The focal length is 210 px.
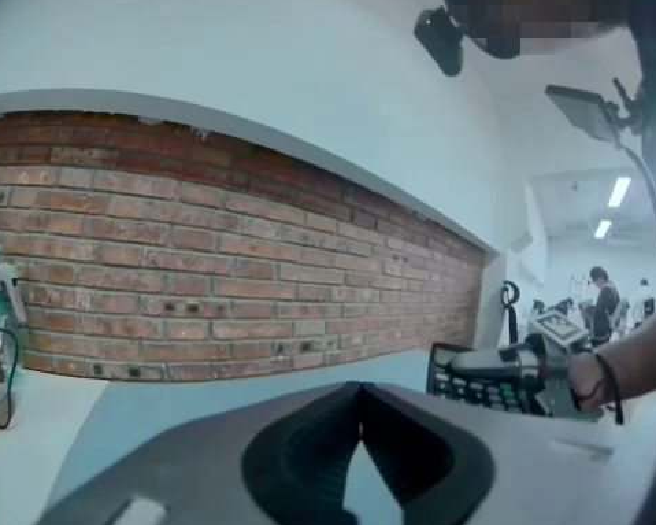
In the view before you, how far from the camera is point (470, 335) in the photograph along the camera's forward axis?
1.33 metres

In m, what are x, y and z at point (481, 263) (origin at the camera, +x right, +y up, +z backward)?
(1.212, 0.013, -1.393)

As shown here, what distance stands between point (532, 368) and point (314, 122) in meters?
0.66

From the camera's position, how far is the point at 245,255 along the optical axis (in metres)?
0.56

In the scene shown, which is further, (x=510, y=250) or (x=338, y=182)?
(x=510, y=250)

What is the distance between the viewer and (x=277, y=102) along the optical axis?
45.3cm

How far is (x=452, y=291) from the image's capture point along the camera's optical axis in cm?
113.6

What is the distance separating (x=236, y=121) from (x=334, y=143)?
25.5cm

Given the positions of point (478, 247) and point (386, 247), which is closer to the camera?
point (386, 247)

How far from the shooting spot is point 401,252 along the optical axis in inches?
34.53

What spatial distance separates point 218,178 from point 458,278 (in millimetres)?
1335

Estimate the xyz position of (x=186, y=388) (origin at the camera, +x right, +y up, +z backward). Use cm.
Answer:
(-37.9, -31.4, -44.1)

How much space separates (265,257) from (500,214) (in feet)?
5.57

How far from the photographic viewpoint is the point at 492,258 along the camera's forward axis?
1.37 m

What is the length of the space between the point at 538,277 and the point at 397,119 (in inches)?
171.00

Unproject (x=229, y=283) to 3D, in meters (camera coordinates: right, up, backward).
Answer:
(-0.264, -0.051, -0.539)

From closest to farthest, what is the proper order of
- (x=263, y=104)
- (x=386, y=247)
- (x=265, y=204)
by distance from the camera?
1. (x=263, y=104)
2. (x=265, y=204)
3. (x=386, y=247)

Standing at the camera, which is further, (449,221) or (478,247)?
(478,247)

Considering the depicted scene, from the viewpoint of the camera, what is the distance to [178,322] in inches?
18.52

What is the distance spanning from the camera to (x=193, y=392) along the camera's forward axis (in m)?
0.43

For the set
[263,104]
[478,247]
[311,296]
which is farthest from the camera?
[478,247]

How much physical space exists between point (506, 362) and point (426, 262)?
86.2 centimetres

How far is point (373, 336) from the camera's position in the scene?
79.3cm
